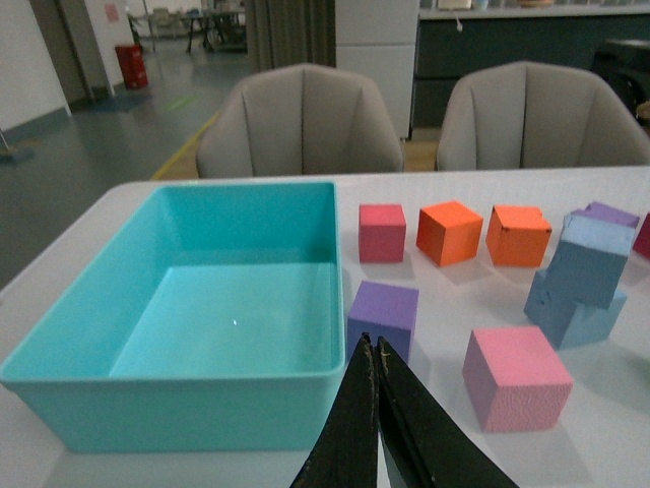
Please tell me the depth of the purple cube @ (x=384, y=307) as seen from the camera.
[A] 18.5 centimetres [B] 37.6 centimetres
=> B
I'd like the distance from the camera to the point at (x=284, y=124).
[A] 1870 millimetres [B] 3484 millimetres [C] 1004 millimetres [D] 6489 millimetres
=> C
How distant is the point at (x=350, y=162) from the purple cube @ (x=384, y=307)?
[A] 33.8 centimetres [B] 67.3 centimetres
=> B
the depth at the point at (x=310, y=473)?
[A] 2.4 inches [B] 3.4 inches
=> A
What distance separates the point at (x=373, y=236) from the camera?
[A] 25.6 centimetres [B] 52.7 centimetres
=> B
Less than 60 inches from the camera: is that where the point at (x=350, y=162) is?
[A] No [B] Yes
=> B
